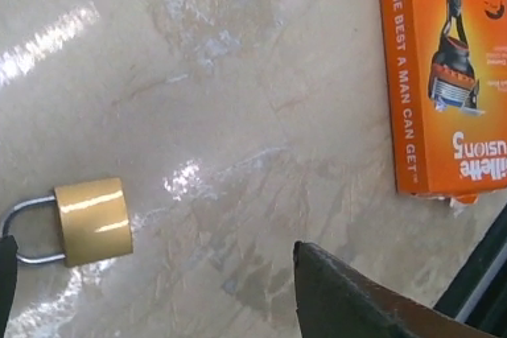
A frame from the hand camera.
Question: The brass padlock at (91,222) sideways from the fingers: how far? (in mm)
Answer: Probably 31 mm to the left.

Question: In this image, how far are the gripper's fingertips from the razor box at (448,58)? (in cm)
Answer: About 26.7 cm straight-line.

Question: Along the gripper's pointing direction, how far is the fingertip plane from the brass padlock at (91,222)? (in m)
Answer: Something like 0.054 m.

